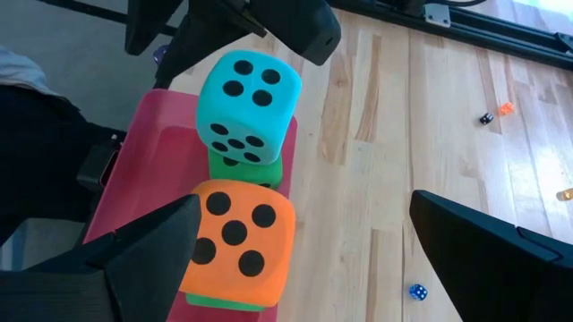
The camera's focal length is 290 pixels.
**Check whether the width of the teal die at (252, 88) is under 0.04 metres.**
no

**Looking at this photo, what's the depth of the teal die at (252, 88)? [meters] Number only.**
0.248

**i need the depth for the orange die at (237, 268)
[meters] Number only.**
0.187

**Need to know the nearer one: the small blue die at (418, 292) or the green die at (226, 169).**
green die

